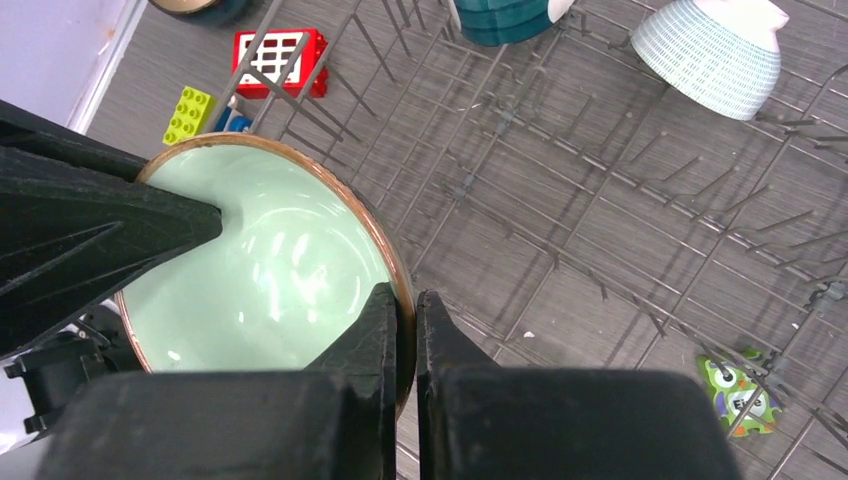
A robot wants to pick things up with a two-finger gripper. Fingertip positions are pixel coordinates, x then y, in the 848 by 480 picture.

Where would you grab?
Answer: [[549, 162], [569, 136]]

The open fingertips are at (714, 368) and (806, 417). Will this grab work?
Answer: No

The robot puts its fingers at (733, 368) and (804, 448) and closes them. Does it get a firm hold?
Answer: No

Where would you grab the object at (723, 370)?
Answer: [[712, 414], [741, 320]]

